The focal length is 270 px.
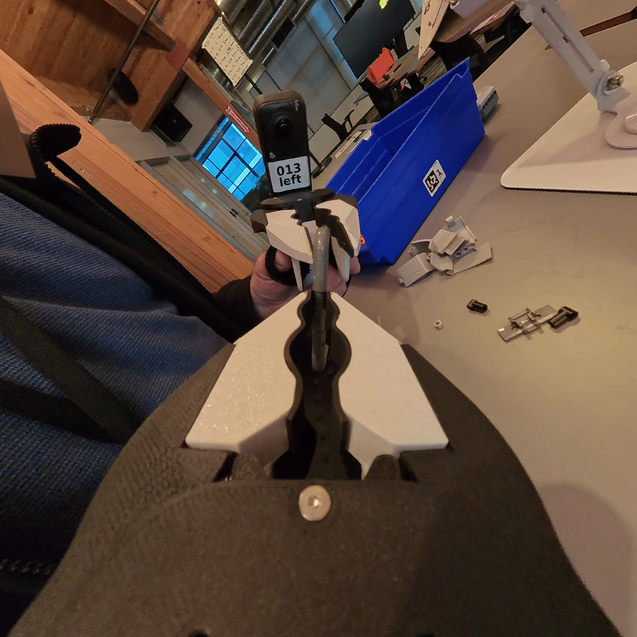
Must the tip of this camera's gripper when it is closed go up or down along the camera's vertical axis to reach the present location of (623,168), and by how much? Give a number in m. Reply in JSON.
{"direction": "up", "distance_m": 0.110}

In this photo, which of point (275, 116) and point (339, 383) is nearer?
point (339, 383)

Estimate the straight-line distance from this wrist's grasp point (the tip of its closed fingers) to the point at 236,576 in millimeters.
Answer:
125

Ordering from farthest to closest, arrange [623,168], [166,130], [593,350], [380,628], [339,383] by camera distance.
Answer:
[166,130], [623,168], [593,350], [339,383], [380,628]

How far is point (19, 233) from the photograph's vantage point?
212mm

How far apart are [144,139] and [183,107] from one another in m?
1.321

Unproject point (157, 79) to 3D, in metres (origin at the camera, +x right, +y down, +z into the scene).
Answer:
(-2.376, -3.526, 3.943)

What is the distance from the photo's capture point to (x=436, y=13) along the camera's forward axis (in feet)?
0.860

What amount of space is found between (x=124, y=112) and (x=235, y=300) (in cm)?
562.8

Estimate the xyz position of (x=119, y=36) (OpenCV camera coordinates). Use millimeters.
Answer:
(-2506, -3545, 3361)

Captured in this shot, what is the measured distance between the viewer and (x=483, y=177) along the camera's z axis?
35.4 centimetres

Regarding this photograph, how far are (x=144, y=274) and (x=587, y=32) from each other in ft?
2.241

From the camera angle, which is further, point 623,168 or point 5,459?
point 623,168

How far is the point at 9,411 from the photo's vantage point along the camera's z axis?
15.2 cm

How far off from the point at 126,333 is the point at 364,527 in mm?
245

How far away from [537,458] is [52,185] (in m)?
0.447

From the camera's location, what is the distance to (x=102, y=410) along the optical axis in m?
0.179

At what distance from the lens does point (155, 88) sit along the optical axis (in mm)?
3997

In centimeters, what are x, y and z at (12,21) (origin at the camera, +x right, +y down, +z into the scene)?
(-268.5, -260.9, 234.5)

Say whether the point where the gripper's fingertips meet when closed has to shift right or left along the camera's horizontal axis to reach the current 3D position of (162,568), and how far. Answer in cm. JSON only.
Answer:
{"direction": "left", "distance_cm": 2.5}

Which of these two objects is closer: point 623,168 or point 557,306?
point 557,306

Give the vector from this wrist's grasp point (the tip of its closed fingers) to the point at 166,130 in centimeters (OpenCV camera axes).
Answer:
(-272.4, -335.0, 463.2)

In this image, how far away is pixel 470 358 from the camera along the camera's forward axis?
0.722 ft

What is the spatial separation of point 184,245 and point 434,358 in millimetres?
602

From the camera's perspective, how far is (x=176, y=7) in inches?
138.32

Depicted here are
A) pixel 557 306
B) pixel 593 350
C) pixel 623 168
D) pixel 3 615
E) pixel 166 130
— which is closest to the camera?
pixel 3 615

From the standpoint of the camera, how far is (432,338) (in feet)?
0.852
